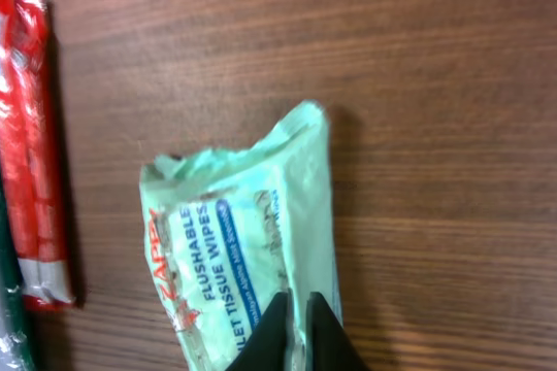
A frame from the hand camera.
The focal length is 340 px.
Ignoring sideways offset, the red snack packet at pixel x=17, y=76 is ahead of the fingertips along the approach axis by 81 millimetres.
To point right at the wipes pack at pixel x=236, y=204, I need to shift 20 millimetres to the left and 22 millimetres up.
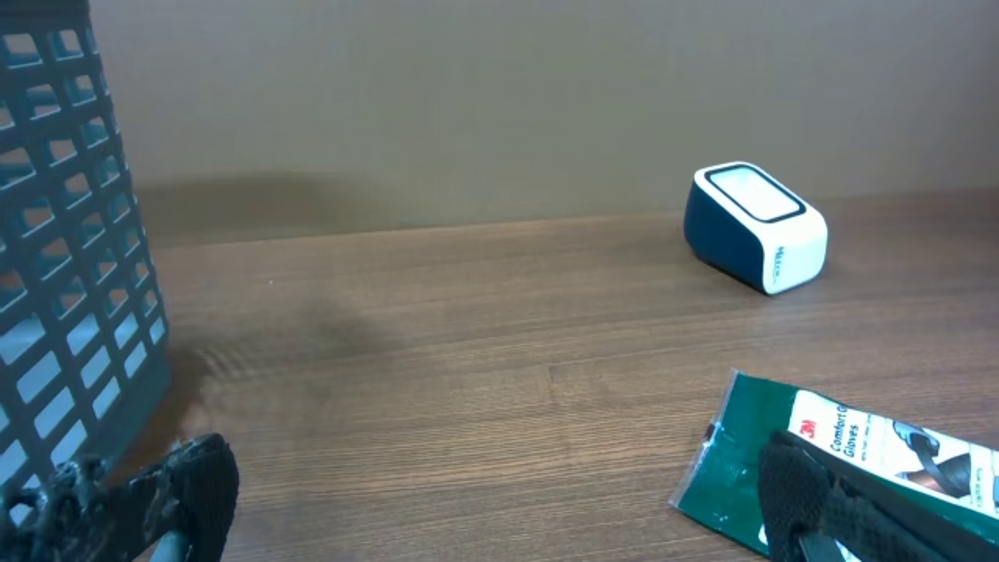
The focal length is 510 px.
Ignoring sideways offset, the packet at pixel x=938, y=469 is ahead of the fingertips along the approach axis by 131 millimetres.
To point right at the packet at pixel x=938, y=469, I need to shift 239 millimetres to the right and 140 millimetres down.
